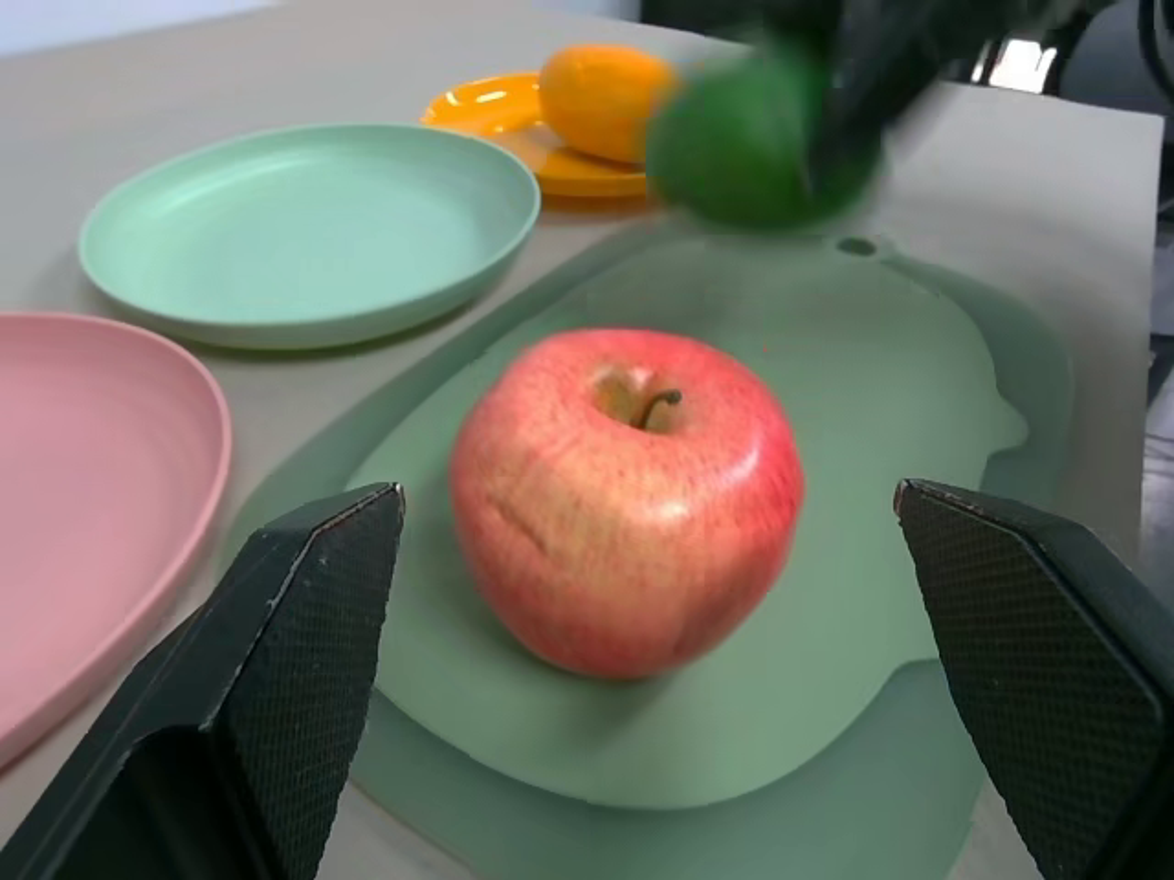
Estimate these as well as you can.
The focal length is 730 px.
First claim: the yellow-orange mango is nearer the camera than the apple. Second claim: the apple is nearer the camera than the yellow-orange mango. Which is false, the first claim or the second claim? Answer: the first claim
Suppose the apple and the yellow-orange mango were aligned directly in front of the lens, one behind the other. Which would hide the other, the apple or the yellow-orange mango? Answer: the apple
